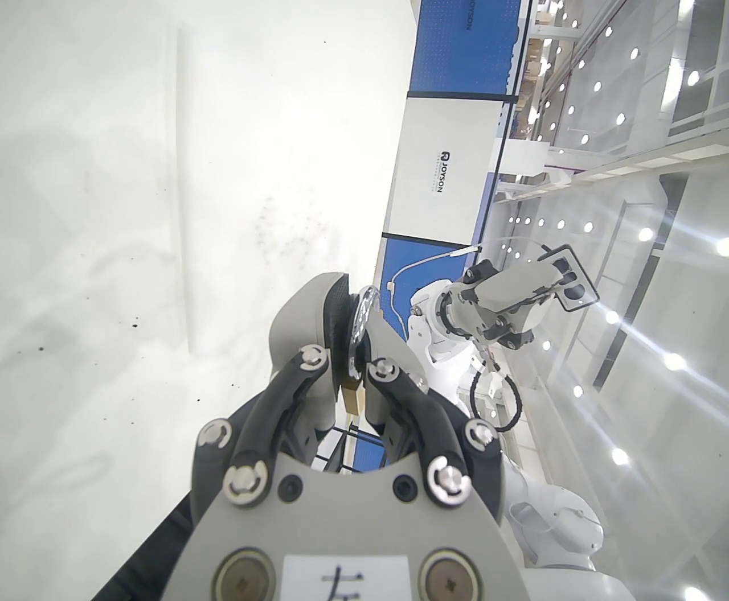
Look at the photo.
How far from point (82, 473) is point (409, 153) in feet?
11.1
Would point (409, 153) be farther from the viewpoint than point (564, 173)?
No
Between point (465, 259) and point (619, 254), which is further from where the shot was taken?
point (619, 254)
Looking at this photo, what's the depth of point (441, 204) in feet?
9.8
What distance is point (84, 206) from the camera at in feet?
0.4
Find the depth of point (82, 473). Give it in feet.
0.5
